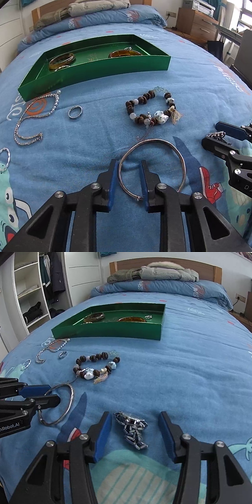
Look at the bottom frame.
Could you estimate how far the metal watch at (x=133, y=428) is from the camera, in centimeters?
About 10.4 cm.
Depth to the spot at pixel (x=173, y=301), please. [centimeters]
Around 54.0 cm.
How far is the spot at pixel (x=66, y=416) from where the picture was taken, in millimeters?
The camera is 126 mm from the spot at pixel (x=66, y=416).
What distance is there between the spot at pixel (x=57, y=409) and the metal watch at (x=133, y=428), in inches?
4.0 in or so.
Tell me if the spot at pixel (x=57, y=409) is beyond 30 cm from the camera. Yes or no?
no
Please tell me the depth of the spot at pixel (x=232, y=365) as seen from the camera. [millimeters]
149 mm, roughly.
